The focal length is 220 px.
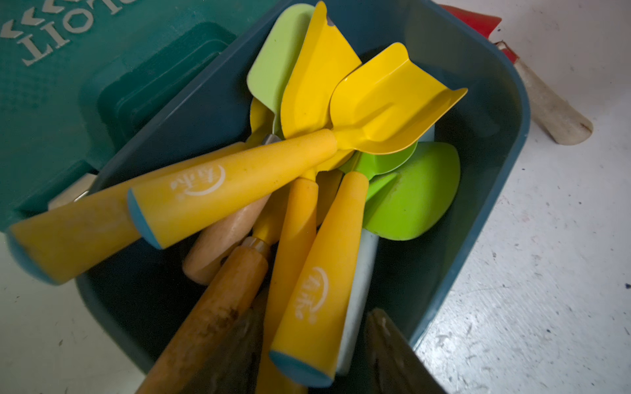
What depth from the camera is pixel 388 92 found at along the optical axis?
0.536ft

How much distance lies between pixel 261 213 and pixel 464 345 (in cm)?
17.3

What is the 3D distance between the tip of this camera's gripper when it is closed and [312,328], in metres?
0.02

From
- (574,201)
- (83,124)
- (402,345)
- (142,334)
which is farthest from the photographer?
(574,201)

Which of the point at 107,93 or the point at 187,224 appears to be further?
the point at 107,93

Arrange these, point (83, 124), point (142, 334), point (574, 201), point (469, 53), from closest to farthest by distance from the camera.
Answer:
point (142, 334), point (83, 124), point (469, 53), point (574, 201)

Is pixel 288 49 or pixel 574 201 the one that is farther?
pixel 574 201

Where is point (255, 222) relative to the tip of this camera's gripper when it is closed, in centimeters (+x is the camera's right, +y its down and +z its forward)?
(-3.5, -3.6, 3.4)

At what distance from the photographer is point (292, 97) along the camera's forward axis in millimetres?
131

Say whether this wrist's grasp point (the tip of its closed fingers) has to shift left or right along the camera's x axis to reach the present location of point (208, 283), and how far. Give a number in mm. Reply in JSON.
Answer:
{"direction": "left", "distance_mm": 58}

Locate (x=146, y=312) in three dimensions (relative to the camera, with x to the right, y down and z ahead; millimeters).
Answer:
(-83, 53, 107)

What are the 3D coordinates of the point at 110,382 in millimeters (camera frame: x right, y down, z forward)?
(-132, 113, 142)

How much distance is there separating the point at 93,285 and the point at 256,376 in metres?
0.08

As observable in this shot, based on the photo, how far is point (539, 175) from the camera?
198 mm

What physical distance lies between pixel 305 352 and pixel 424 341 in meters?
0.13

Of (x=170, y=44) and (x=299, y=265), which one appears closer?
(x=299, y=265)

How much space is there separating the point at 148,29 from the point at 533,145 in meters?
0.32

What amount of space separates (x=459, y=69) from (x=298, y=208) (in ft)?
0.49

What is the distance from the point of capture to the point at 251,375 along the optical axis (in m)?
0.08

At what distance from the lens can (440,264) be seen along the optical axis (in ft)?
0.37

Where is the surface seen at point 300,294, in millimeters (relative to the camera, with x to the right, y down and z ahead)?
(-6, 36, 87)

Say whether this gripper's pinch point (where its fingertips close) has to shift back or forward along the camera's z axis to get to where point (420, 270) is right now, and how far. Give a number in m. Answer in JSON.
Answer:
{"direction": "forward", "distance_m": 0.027}

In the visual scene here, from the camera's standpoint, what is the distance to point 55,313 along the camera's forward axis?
0.15 metres

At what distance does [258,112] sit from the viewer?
150mm

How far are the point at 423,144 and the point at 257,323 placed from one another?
16.0 cm

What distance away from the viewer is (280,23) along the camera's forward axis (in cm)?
13.3

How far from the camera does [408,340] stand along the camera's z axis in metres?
0.10
